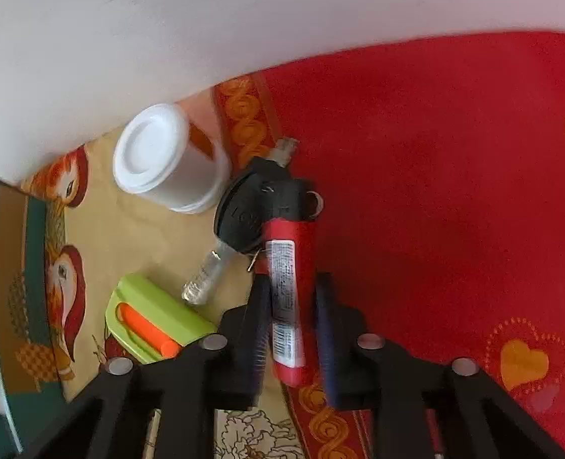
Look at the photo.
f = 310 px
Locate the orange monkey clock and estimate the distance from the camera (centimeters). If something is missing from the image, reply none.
none

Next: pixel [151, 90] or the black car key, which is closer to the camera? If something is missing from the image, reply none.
black car key

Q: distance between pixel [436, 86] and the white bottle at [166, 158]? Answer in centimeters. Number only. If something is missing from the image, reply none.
13.5

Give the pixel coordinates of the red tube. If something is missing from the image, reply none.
[289, 294]

